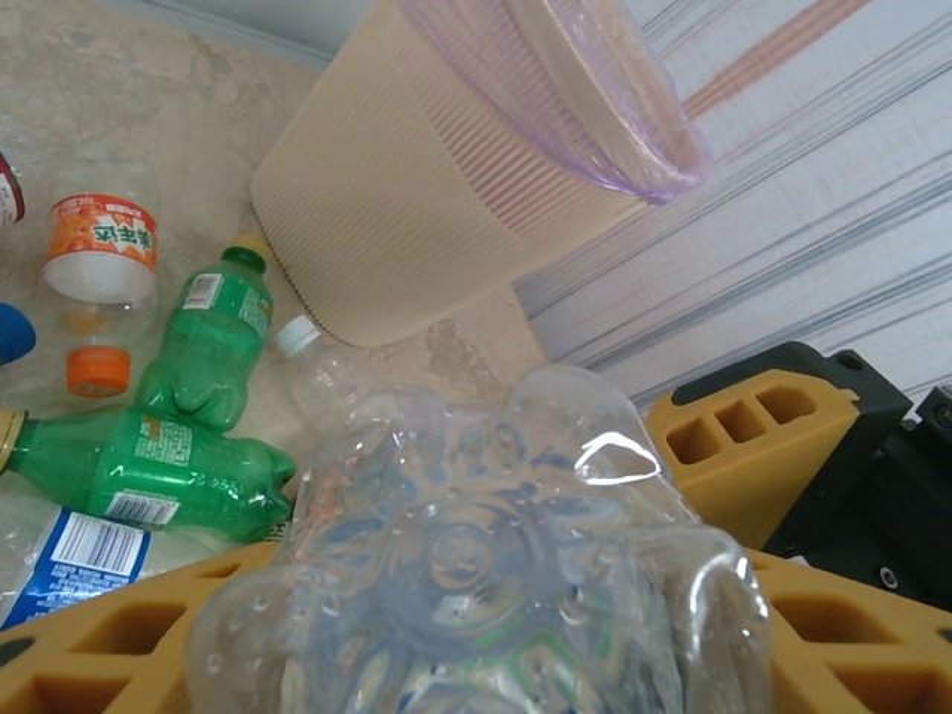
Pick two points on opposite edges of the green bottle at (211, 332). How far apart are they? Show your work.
Actual span ~ 5.9 cm
Endpoints: (170, 320), (262, 348)
Span in the image = sqrt((262 - 170)**2 + (348 - 320)**2) = 96 px
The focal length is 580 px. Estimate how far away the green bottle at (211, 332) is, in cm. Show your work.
Distance from the camera = focal length * actual span / span in the image = 580 * 5.9 / 96 = 35.6 cm
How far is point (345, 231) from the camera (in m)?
0.441
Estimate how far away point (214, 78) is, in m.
0.542
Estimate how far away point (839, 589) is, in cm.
7.1
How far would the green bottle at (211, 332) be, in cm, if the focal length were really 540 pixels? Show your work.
Distance from the camera = focal length * actual span / span in the image = 540 * 5.9 / 96 = 33.2 cm
